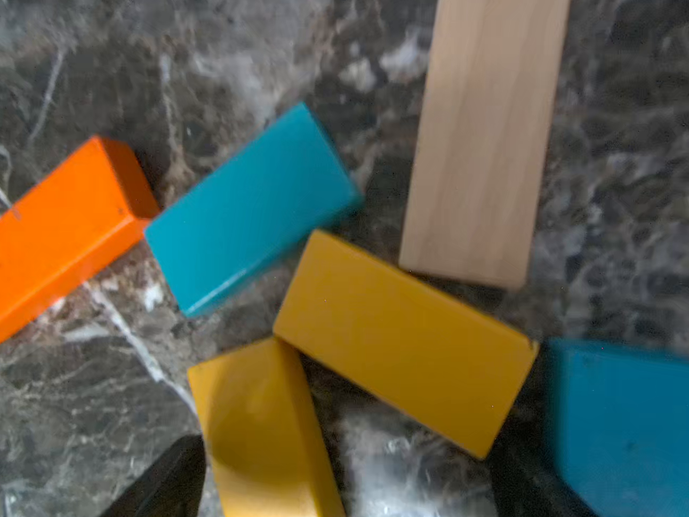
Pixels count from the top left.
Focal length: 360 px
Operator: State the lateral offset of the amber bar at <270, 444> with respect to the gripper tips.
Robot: Left: 2.0 centimeters.
